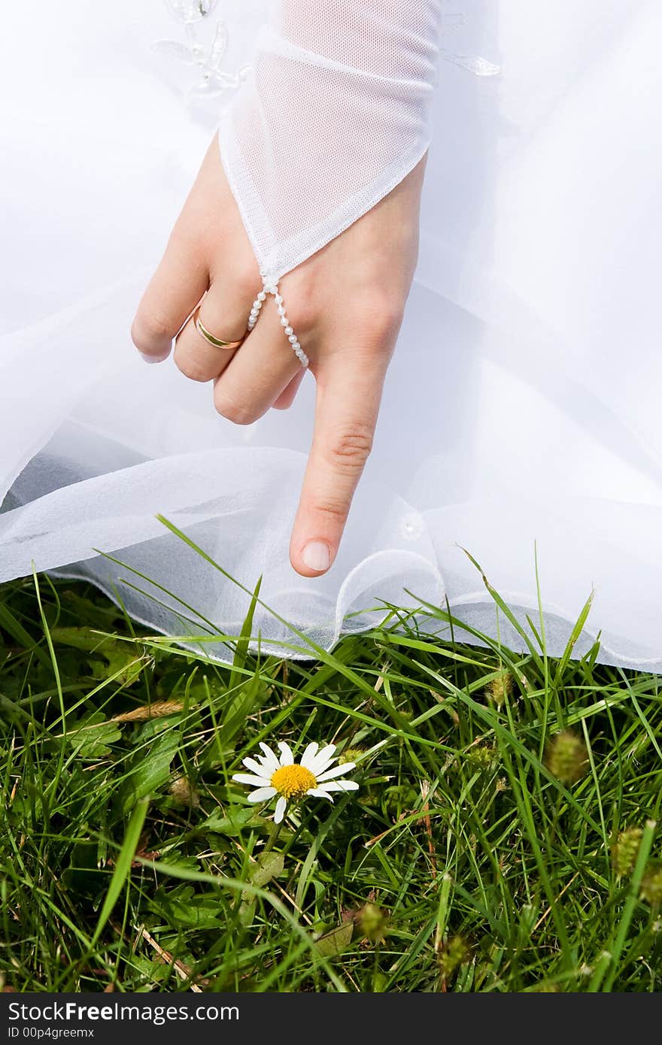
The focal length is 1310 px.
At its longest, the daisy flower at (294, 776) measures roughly 1.7in.
